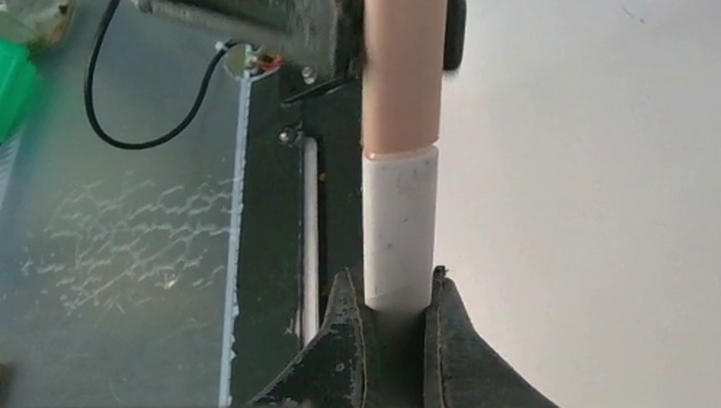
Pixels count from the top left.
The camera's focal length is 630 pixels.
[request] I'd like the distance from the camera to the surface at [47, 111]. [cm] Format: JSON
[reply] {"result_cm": 76.3}
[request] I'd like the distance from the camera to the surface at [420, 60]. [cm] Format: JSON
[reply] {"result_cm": 9.1}
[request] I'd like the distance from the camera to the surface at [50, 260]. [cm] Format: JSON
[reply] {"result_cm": 61.3}
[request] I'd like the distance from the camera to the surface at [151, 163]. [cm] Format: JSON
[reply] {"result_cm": 59.8}
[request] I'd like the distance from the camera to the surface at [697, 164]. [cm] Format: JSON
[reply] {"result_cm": 33.0}
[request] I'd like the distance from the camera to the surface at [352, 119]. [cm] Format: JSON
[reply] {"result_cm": 48.9}
